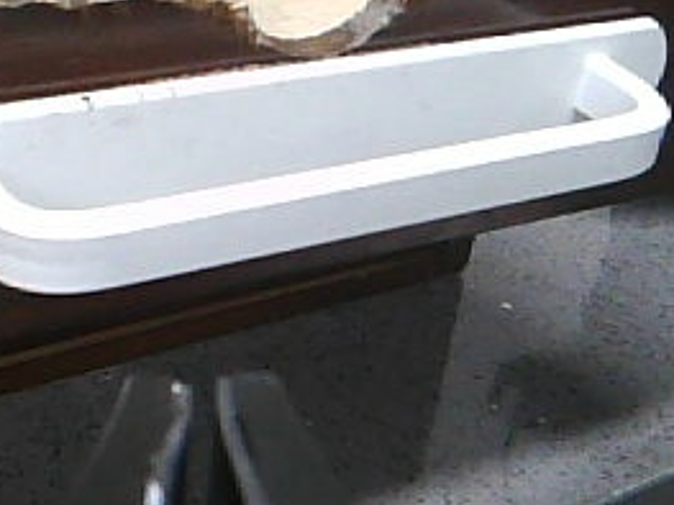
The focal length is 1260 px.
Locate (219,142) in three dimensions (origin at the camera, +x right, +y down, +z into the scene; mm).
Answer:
(-23, -22, 249)

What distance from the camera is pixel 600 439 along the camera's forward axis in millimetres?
462

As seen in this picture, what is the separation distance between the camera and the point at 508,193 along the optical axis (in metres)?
0.267

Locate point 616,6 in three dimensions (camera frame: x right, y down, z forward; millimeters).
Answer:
(66, -58, 304)

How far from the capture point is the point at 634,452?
458mm

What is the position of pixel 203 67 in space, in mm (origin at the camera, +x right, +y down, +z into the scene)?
(-27, -38, 255)

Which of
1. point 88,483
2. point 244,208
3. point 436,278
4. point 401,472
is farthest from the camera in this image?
point 436,278

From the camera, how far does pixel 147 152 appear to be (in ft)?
0.794

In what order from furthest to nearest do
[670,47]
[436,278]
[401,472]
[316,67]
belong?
[436,278] → [401,472] → [670,47] → [316,67]

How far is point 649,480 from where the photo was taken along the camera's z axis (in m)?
0.449

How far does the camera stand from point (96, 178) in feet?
0.785

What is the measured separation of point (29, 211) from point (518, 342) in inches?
12.20

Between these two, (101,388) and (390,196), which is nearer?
(390,196)

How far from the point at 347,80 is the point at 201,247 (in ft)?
0.168

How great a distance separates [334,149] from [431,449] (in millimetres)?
196

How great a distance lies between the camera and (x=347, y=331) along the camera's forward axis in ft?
1.599

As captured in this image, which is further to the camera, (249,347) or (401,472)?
(249,347)

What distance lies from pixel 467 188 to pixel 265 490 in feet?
0.573

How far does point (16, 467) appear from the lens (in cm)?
39.9

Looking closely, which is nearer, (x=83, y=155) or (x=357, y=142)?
(x=83, y=155)

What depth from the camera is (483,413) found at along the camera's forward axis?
46.1cm

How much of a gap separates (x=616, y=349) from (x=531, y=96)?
0.234m

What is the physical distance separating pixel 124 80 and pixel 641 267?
0.363 meters
